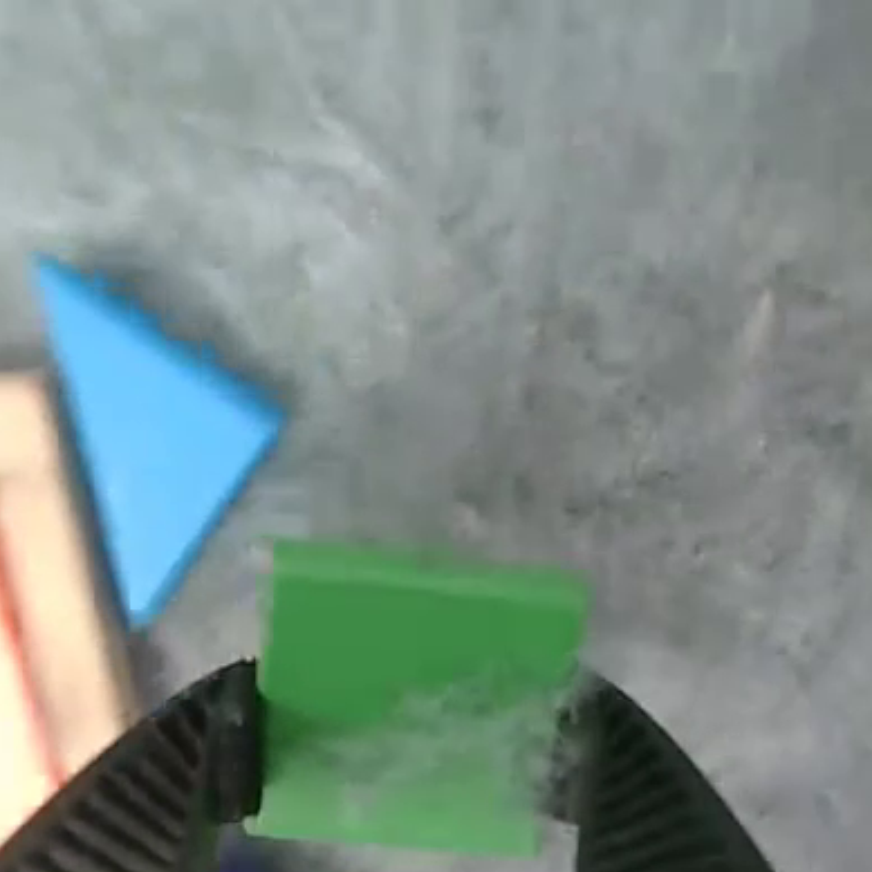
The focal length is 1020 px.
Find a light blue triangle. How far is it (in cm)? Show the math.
Position in the image: (160, 438)
Endpoints: (77, 445), (257, 390)
Size in pixels = √((257 − 77)² + (445 − 390)²) = 188 px
Physical size ≈ 2.5 cm
Depth = focal length × physical size / size in pixels = 1020 × 2.5 / 188 = 13.6 cm
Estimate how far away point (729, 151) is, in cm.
12.8
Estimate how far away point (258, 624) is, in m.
0.148
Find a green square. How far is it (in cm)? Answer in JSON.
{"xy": [415, 651], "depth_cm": 12.3}
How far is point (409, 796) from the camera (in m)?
0.127
